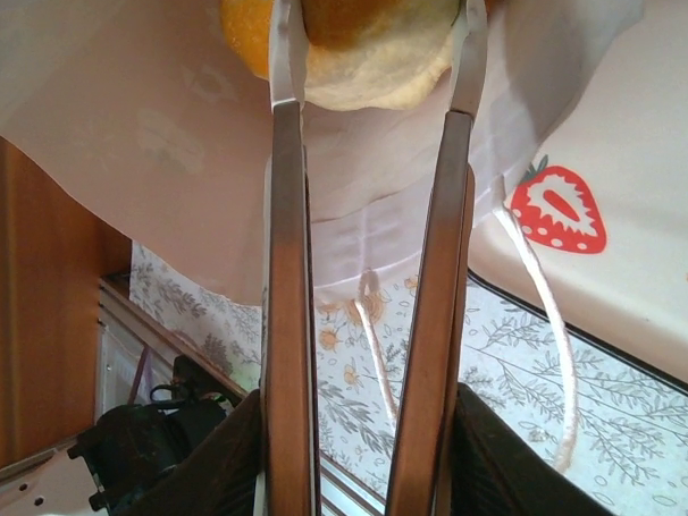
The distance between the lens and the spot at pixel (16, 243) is 22 inches.
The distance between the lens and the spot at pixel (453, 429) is 3 inches.
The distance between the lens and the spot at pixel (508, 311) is 11 inches.
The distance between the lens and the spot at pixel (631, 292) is 10 inches.
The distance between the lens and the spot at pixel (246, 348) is 19 inches.
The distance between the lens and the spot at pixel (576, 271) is 10 inches.
